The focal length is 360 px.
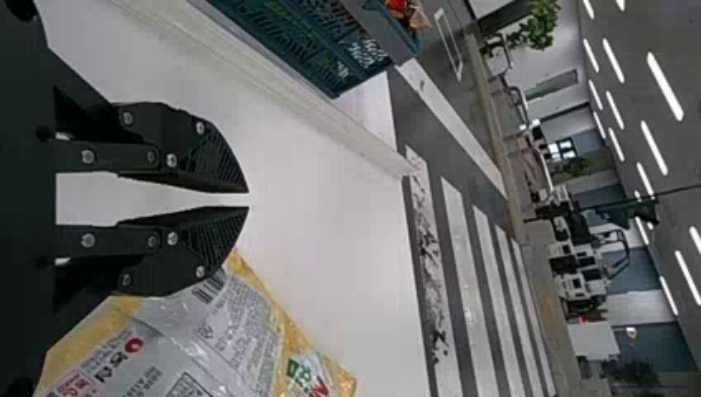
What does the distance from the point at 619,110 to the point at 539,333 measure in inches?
273.27

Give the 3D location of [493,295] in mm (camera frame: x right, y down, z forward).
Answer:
(1478, 1059, 3852)

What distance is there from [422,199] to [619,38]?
276.05 inches

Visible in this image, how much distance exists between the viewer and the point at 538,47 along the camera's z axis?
7.694 meters

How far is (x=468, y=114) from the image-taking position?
5639 mm

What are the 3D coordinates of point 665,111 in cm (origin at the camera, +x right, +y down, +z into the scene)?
(516.2, -142.5, 594.2)

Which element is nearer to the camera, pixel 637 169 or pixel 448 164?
pixel 448 164

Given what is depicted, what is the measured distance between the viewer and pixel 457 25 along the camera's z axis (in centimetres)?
721.7

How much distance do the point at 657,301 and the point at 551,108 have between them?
23.043ft

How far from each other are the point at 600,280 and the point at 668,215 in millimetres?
1974

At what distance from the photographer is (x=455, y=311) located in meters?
2.817

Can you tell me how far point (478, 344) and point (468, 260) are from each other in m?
0.784

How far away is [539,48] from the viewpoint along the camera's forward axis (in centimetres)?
773.1

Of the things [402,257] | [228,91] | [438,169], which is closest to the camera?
[228,91]

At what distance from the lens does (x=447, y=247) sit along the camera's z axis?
3092 millimetres

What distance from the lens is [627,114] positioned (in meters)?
8.461

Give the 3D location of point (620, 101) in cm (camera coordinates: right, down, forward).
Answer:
(636.8, -229.4, 856.3)

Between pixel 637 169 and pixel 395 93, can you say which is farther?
pixel 637 169

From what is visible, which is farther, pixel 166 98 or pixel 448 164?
pixel 448 164

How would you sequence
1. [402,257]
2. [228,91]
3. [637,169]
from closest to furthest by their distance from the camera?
[228,91], [402,257], [637,169]

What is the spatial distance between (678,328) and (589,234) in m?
5.124

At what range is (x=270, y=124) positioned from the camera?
45.2 cm

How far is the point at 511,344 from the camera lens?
3.921 m
